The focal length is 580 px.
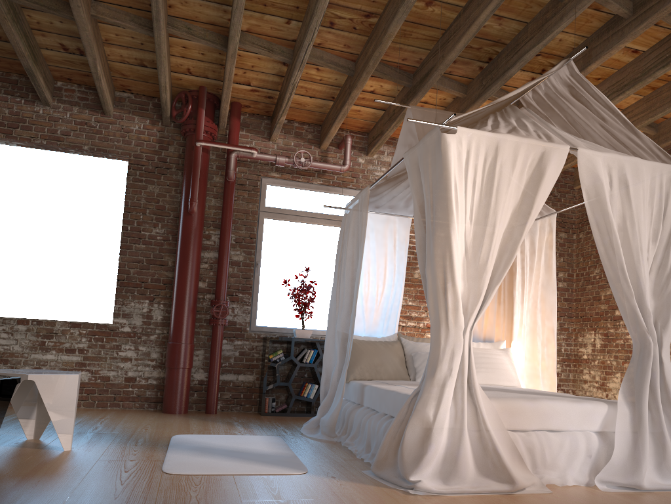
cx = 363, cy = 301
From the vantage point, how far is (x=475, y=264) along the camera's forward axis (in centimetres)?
344

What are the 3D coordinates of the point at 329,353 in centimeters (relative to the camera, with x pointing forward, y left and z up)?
(537, 32, -48)

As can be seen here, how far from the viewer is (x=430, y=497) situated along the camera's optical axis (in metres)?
3.01

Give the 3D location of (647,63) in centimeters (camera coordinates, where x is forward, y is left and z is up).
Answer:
(504, -247, 208)

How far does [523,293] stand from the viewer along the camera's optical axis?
5.84 m

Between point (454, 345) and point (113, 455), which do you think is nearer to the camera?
point (454, 345)

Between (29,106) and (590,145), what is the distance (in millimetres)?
5487

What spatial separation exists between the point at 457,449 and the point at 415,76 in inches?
149

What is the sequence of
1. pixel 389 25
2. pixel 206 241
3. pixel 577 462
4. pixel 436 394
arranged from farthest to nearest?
pixel 206 241 > pixel 389 25 > pixel 577 462 > pixel 436 394

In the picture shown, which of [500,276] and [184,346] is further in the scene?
[184,346]

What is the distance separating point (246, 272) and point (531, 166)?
378 centimetres

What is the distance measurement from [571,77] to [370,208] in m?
2.25

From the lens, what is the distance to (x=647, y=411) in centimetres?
364

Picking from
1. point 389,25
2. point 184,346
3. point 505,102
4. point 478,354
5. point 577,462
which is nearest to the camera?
point 577,462

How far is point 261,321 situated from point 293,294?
0.58 m

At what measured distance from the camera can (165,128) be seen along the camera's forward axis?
6.34m

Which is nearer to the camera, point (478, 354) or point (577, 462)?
point (577, 462)

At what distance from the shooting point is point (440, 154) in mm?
3412

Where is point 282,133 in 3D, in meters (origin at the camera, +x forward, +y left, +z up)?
(6.72, 0.96, 1.96)

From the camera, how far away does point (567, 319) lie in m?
7.66

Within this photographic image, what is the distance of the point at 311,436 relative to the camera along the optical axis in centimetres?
479

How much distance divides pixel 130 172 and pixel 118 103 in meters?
0.76

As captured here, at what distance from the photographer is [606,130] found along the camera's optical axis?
13.2 ft
